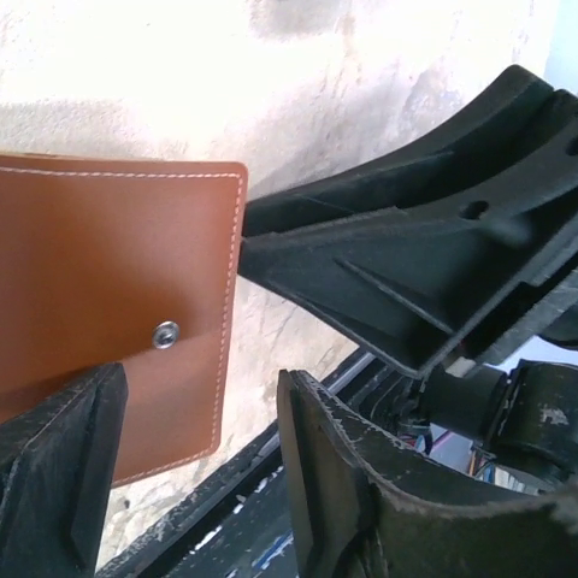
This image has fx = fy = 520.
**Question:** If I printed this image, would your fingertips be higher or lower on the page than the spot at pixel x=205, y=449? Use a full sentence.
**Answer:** The fingertips are higher in the image.

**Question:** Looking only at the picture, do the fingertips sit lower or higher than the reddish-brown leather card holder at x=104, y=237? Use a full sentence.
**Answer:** The fingertips are lower in the picture.

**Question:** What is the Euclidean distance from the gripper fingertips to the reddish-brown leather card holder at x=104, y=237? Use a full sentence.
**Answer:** The Euclidean distance from the gripper fingertips to the reddish-brown leather card holder at x=104, y=237 is 47 mm.

